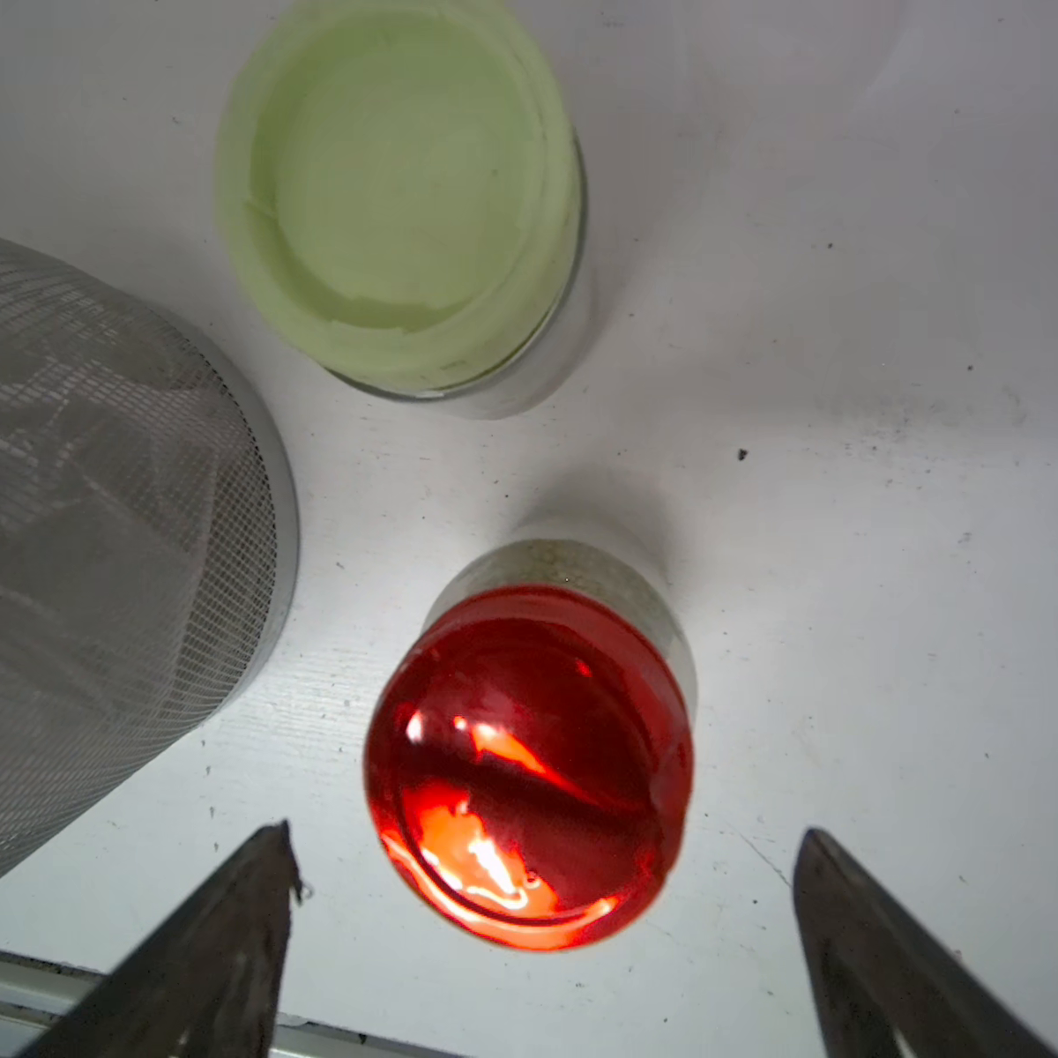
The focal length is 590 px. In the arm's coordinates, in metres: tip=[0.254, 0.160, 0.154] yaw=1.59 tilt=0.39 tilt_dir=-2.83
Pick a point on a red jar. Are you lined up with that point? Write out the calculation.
Red jar: pixel (530, 769)
Going straight down, the gripper lands at: (548, 830)
Error right in the picture: about -0.003 m
Error up in the picture: about 0.010 m
Picture right, in the arm's axes = (cos(yaw), sin(yaw)) = (cos(1.59), sin(1.59)) = (-0.019, 1.000)
Picture up, in the arm's axes = (-sin(yaw), cos(yaw)) = (-1.000, -0.019)
Move = error right * picture right + error up * picture up = -0.003 * (-0.019, 1.000) + 0.010 * (-1.000, -0.019) = (-0.010, -0.003) m
Target = tip + move = (0.254, 0.160) + (-0.010, -0.003) = (0.244, 0.157) m
Distance to move = sqrt((-0.010)^2 + (-0.003)^2) = 0.010 m
Lined up (within 0.02 m)? 0.010 < 0.02, so yes
